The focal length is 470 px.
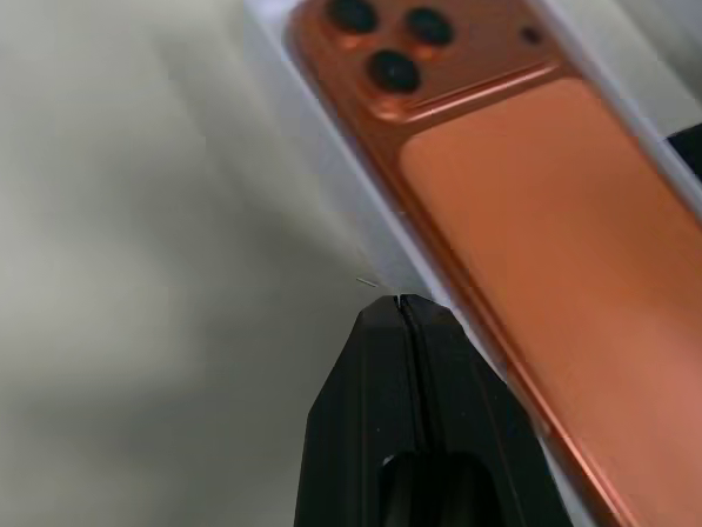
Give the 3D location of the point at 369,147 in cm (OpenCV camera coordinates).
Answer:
(0.4, -2.5, 10.0)

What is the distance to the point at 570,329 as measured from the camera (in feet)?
0.315

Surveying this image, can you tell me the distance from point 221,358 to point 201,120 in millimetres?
65

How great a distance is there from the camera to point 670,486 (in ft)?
0.279

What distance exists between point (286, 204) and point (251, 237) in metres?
0.013

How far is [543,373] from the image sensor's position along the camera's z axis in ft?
0.298

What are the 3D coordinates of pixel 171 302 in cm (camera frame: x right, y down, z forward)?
(-4.1, 0.9, 10.6)

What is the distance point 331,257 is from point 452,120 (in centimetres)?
4.4

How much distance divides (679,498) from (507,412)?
0.170 feet

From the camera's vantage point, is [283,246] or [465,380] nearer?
[465,380]

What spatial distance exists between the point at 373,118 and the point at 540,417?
2.76 inches

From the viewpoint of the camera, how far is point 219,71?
133 mm

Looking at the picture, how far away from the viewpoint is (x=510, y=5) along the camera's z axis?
12.2 centimetres

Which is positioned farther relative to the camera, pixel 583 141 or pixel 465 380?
pixel 583 141

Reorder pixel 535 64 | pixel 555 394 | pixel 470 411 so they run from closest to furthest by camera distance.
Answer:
pixel 470 411 < pixel 555 394 < pixel 535 64

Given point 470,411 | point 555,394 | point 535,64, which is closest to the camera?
point 470,411

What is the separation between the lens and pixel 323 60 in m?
0.104

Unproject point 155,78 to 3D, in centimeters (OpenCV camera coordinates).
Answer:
(-5.4, -5.1, 12.8)

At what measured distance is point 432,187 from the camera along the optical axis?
0.100 meters

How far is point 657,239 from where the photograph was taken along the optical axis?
10.8cm

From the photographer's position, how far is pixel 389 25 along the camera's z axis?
11.0 centimetres
